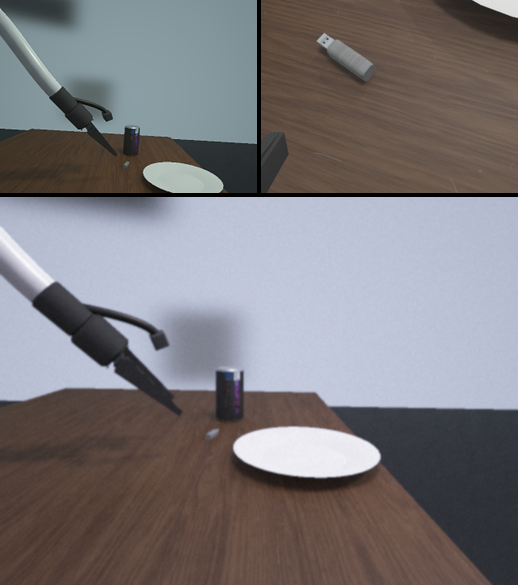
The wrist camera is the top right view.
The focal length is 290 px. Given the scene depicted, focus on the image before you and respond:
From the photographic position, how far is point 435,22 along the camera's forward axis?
0.21 metres

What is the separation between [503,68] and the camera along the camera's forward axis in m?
0.19

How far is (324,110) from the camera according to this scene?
0.643 ft

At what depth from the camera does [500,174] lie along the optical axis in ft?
0.54

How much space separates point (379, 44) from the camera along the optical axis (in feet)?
0.68

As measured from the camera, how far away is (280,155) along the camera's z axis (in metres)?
0.10

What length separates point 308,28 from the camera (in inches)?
8.71

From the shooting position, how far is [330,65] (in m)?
0.21

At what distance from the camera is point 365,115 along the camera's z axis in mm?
190
